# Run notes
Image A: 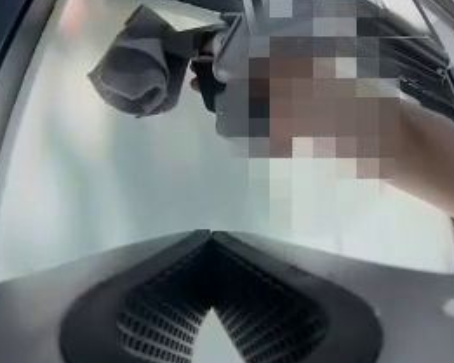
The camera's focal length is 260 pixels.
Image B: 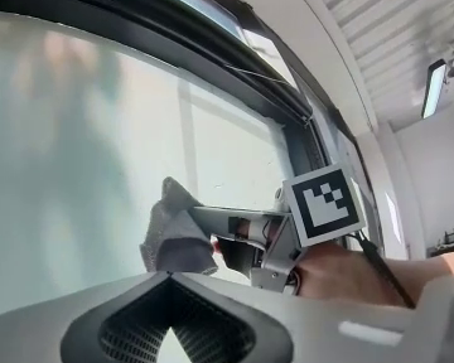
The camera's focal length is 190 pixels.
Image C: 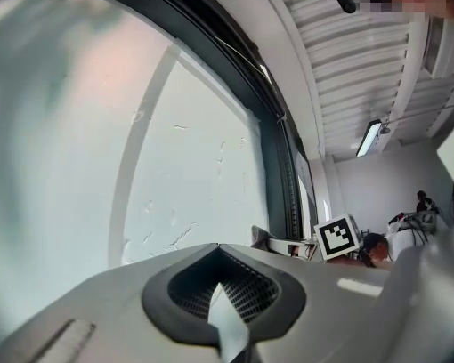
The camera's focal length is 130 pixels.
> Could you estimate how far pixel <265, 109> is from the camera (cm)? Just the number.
43.4
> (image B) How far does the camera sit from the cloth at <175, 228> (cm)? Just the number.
21.1
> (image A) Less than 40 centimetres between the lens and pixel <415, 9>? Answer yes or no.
no
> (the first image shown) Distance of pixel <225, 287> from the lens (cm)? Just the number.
11.2
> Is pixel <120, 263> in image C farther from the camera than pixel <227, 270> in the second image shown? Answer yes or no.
no
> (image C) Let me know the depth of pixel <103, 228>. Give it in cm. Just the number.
9.3
